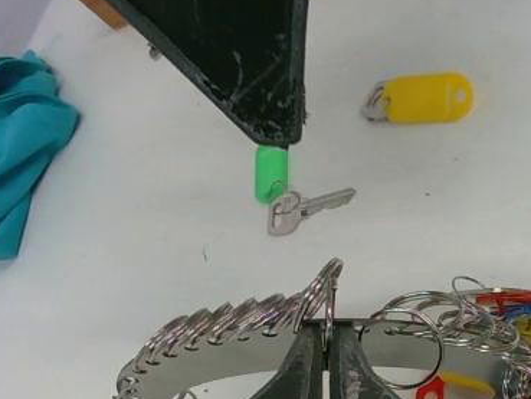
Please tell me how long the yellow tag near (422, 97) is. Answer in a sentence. Judging from the image, the yellow tag near (422, 97) is about 4.3 centimetres long.
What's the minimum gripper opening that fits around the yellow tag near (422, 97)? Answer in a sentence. The yellow tag near (422, 97) is roughly 2.1 centimetres across.
